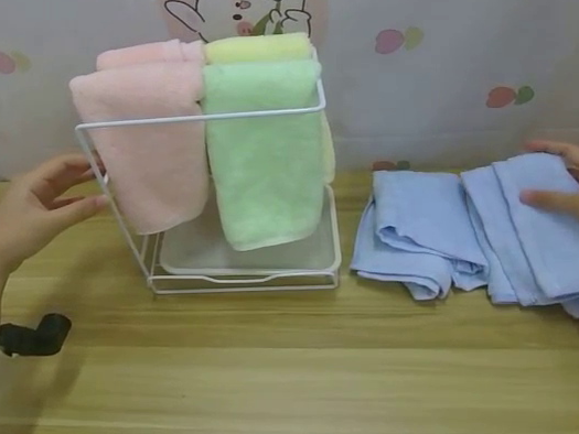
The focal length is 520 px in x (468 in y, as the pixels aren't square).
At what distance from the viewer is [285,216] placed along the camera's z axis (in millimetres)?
486

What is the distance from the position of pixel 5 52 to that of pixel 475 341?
590 mm

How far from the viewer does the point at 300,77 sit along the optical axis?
397 mm

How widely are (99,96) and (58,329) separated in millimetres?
225

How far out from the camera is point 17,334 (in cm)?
41.9

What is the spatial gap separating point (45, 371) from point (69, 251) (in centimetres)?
16.7

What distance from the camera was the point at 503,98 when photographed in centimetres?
61.0

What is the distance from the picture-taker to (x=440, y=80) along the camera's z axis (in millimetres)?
588

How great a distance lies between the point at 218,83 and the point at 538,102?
0.41m

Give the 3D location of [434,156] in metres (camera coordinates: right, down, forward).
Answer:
(0.186, -0.089, 0.693)

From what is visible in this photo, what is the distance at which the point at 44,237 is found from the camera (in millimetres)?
415

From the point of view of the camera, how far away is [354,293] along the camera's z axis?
0.57 m

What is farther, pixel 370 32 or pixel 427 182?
pixel 427 182

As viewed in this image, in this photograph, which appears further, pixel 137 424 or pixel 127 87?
pixel 137 424

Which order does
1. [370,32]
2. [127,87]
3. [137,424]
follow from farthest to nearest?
[370,32], [137,424], [127,87]

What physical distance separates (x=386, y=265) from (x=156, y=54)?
0.33 m

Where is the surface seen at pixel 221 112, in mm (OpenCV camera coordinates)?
(-54, -92, 403)

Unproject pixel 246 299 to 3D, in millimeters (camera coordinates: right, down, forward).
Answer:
(-47, 96, 569)

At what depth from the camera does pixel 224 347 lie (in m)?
0.53

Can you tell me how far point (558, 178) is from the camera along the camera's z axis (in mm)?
542

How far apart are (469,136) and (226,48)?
36.4 centimetres

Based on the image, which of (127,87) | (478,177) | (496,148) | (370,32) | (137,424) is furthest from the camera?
(496,148)
